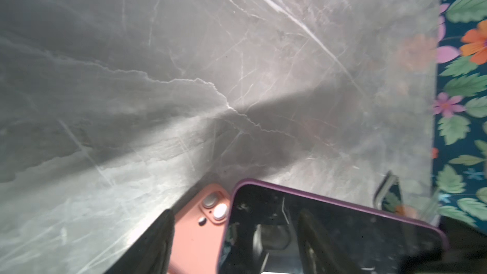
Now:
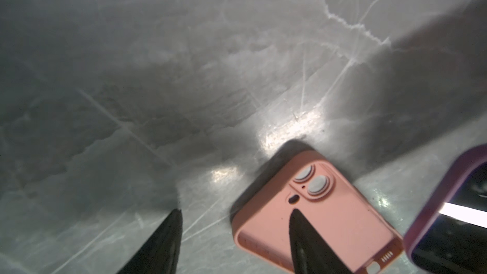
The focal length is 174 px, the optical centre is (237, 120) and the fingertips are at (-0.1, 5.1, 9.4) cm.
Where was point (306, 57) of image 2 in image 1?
[216, 125]
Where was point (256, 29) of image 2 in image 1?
[189, 106]
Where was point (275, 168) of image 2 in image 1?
[191, 195]
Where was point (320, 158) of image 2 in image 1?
[221, 189]
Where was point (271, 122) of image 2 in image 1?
[192, 161]
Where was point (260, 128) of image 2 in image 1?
[184, 164]
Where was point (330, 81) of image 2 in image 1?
[229, 141]
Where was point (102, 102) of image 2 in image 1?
[73, 131]
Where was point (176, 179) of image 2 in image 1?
[112, 198]
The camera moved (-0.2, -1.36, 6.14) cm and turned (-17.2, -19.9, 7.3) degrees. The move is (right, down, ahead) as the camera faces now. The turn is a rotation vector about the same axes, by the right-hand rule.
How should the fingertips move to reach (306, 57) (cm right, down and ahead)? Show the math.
Match in image 1: (216, 125)
Lens distortion: small
Corrected for the turn = (216, 125) rotated by (17.2, 19.9, -7.3) degrees = (275, 70)
Disparity in x = 275 − 306 = -31 px
Pixels from centre = 275 − 237 = 38 px
Depth = (focal length × move right − pixels from centre × move ahead) ÷ disparity = (174 × (-0.2) − 38 × 6.14) ÷ (-31) = (-34.8 − 233.32) ÷ (-31) = -268.12 ÷ (-31) = 8.6 cm
Right of the camera ≈ 3.4 cm
Down from the camera ≈ -2.9 cm
From the fingertips = (right, down, depth) − fingertips = (3.4, -2.9, 8.6) − (-0.1, 5.1, 9.4) = (3.5, -8.0, -0.8) cm
Between the fingers? no
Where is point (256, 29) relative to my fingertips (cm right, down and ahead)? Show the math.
Match in image 1: (189, 106)
Lens distortion: small, but non-square pixels can throw off triangulation
Estimated depth ≈ 7.8 cm
Right of the camera ≈ 0.9 cm
Down from the camera ≈ -3.8 cm
From the fingertips = (right, down, depth) − fingertips = (0.9, -3.8, 7.8) − (-0.1, 5.1, 9.4) = (1.0, -8.9, -1.6) cm
Between the fingers? no
